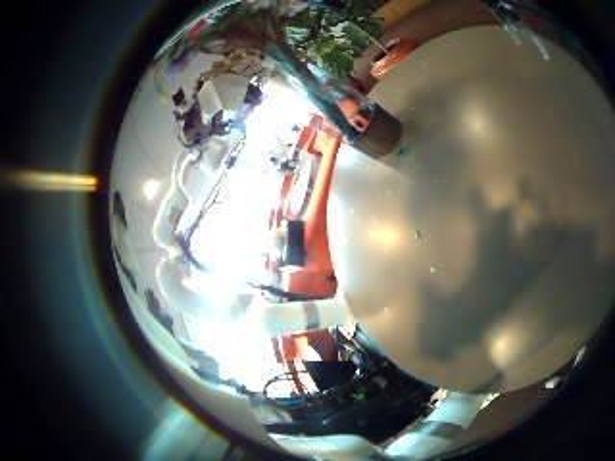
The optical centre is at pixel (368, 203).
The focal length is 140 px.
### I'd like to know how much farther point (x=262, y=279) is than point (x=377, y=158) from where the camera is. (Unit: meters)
3.09 meters.

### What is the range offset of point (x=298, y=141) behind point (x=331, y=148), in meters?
2.09 meters.

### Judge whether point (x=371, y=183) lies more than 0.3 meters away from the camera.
Yes.

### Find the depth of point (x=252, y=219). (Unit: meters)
3.88 meters.

